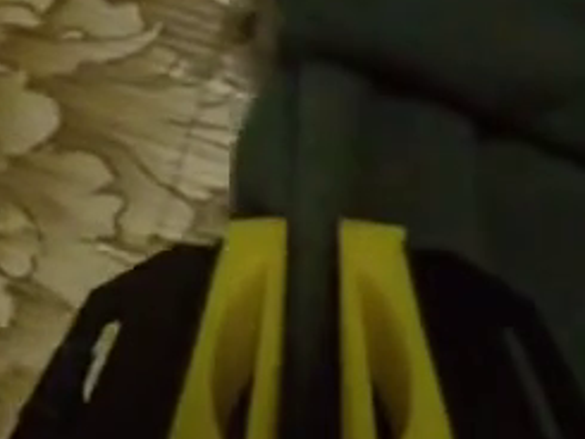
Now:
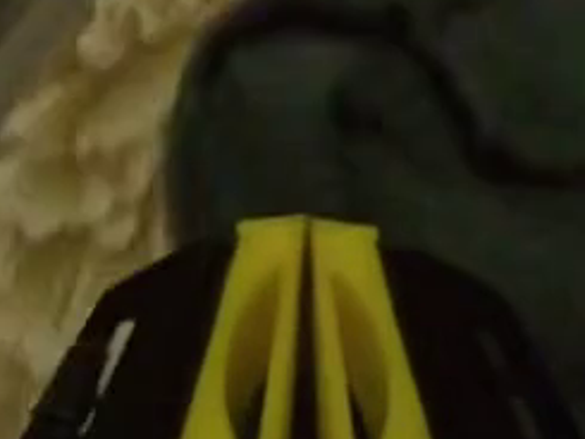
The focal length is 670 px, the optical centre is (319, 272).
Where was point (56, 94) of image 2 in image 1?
out of view
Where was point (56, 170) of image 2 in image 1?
out of view
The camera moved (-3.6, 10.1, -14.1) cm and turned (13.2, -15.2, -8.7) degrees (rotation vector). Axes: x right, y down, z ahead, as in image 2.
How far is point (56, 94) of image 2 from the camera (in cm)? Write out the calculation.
Same point in image 1: out of view, so can't triangulate
Depth ≈ 41.6 cm
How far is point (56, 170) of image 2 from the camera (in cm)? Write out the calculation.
Same point in image 1: out of view, so can't triangulate
Depth ≈ 40.1 cm
